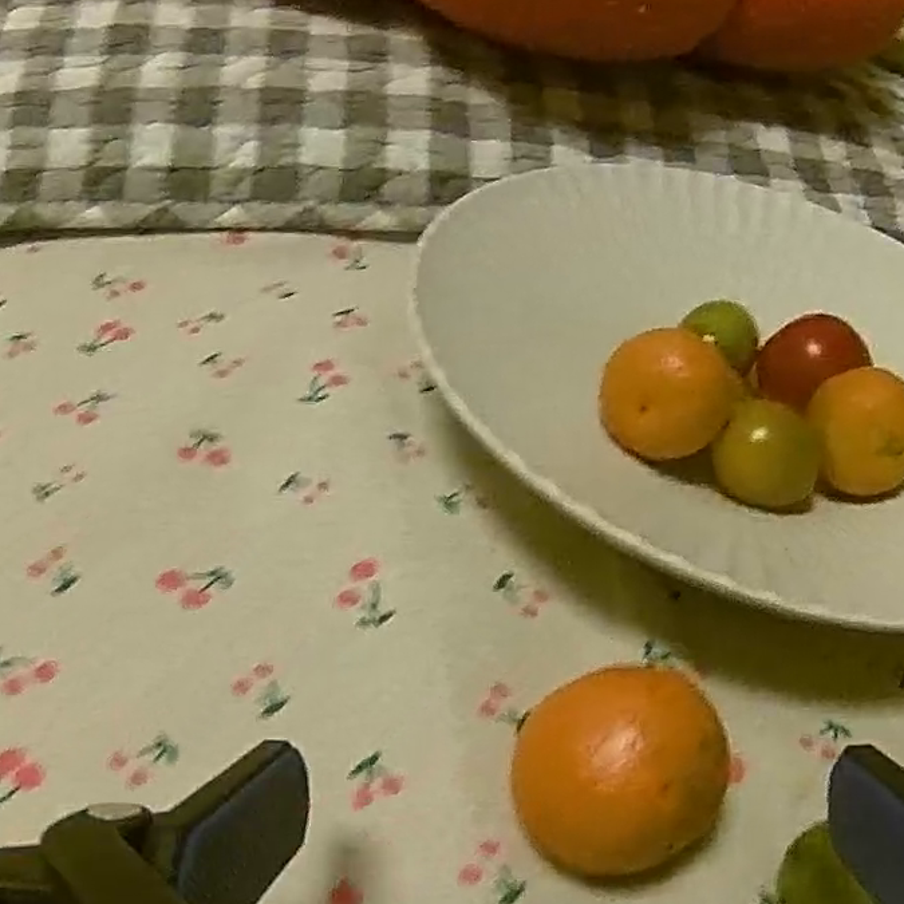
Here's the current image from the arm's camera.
Q: would the loose orange at (623, 770) be more than 0.027 metres across
True or false?
A: true
Q: Guess how far the white plate at (529, 253) is from the lens. In metres, please. A rough figure will do.
A: roughly 0.30 metres
